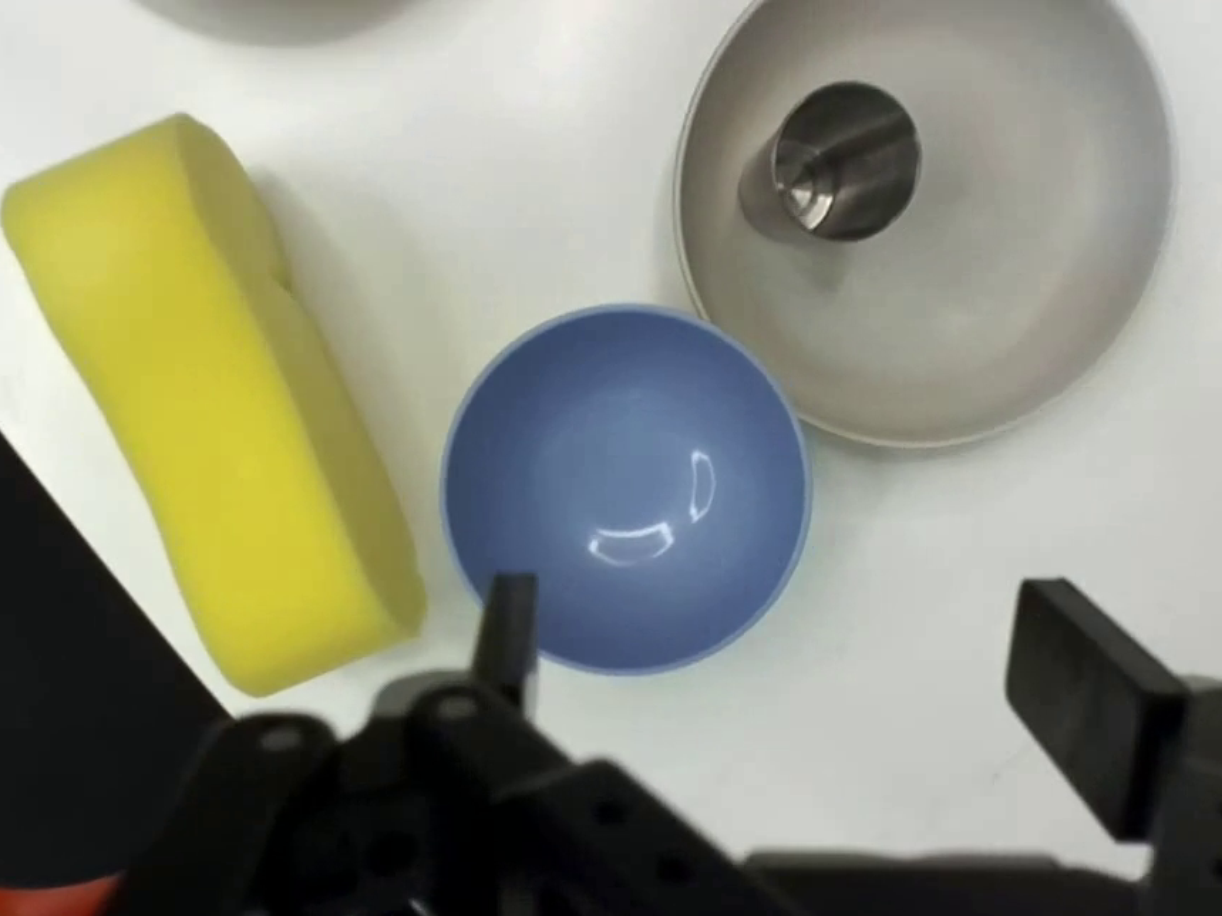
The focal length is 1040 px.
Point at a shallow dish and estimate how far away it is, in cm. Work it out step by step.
Position in the image: (996, 285)
Edges: (677, 224), (1167, 224)
Apparent size = 1167 - 677 = 490 px
Real size: about 22.2 cm
Depth = focal length * real size / apparent size = 1040 * 22.2 / 490 = 47.1 cm
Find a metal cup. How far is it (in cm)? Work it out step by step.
Position in the image: (854, 160)
Edges: (779, 125), (894, 221)
Apparent size = sqrt((894 - 779)^2 + (221 - 125)^2) = 150 px
Real size: about 6.1 cm
Depth = focal length * real size / apparent size = 1040 * 6.1 / 150 = 42.3 cm
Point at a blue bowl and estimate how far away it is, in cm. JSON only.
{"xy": [628, 471], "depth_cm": 48.7}
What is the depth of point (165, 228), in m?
0.369
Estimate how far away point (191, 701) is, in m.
0.835
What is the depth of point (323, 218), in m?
0.486
